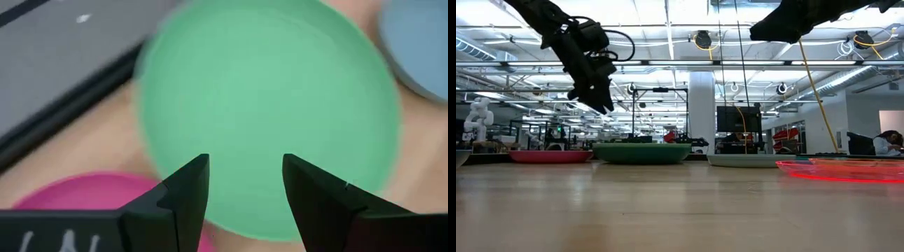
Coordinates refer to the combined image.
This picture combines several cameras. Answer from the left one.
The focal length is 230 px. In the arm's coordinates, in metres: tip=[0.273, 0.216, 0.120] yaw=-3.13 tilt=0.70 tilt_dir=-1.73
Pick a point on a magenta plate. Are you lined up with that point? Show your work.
Magenta plate: at (83, 192)
Where the gripper would land if lowered straight down: (222, 186)
Offset right in the picture: about -0.121 m
Offset up in the picture: about -0.006 m
Picture right, in the arm's axes = (cos(yaw), sin(yaw)) = (cos(-3.13), sin(-3.13)) = (-1.000, -0.012)
Picture up, in the arm's axes = (-sin(yaw), cos(yaw)) = (0.012, -1.000)
Move = offset right * picture right + offset up * picture up = -0.121 * (-1.000, -0.012) + (-0.006) * (0.012, -1.000) = (0.121, 0.007) m
New position = tip + move = (0.273, 0.216) + (0.121, 0.007) = (0.394, 0.223) m
Distance to move = sqrt(0.121^2 + 0.007^2) = 0.121 m
Lined up (within 0.02 m)? 0.121 >= 0.02, so no
